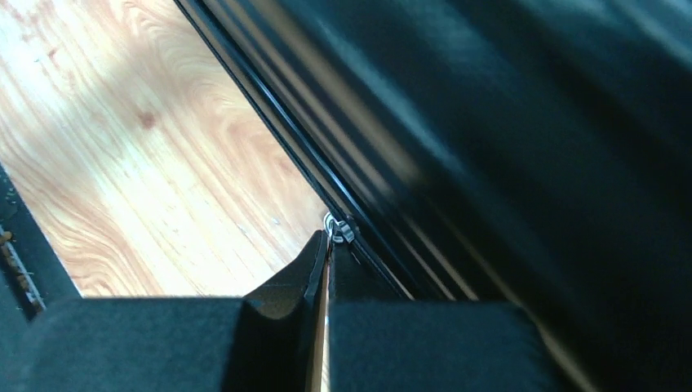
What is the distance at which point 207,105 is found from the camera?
28.5 centimetres

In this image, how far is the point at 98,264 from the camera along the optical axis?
0.26 m

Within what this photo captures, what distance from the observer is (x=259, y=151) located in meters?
0.27

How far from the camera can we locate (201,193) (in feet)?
0.86

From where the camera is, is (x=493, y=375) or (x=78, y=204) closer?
(x=493, y=375)

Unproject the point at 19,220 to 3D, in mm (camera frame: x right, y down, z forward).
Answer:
(-266, 22, 287)

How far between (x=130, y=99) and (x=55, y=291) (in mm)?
161

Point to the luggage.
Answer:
(506, 147)

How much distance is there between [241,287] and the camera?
9.41 inches

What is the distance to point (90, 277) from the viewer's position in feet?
0.83

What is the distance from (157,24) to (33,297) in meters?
0.25

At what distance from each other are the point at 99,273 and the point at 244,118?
0.511 feet

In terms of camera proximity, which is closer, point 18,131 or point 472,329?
point 472,329

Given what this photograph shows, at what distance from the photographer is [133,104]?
0.29 m

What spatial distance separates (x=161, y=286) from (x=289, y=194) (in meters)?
0.11

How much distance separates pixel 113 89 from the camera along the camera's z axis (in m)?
0.30

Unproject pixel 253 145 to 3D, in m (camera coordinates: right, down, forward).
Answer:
(-0.069, -0.037, 0.270)

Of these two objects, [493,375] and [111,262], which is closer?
[493,375]
